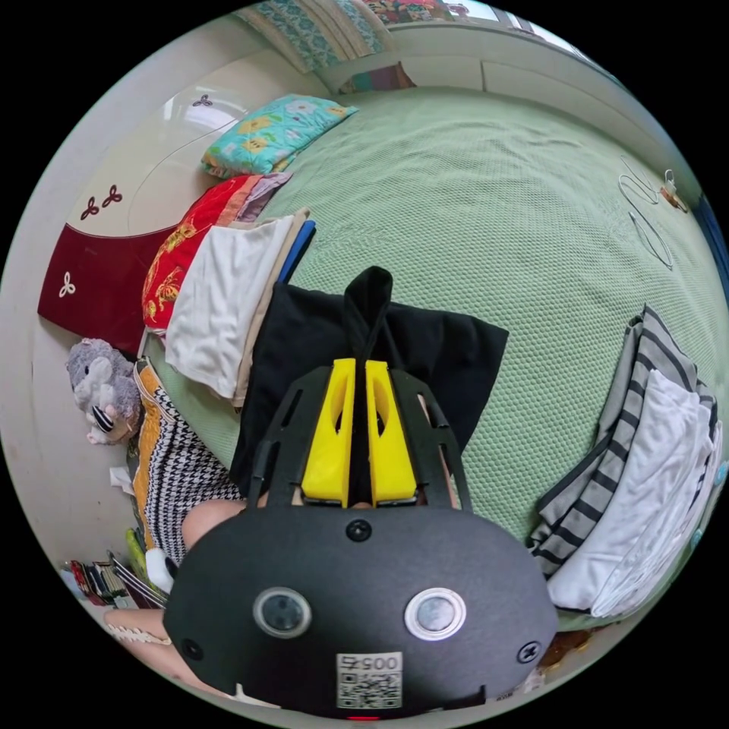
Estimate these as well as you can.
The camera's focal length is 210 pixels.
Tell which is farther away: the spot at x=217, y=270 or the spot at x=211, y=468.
The spot at x=211, y=468
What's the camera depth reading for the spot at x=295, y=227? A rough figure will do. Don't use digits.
Twenty-nine centimetres
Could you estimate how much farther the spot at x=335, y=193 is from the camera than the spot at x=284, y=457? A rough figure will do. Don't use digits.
Twenty-seven centimetres
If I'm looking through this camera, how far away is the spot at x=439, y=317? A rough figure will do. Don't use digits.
Twenty-two centimetres
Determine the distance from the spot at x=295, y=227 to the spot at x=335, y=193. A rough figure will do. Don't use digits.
Fifteen centimetres
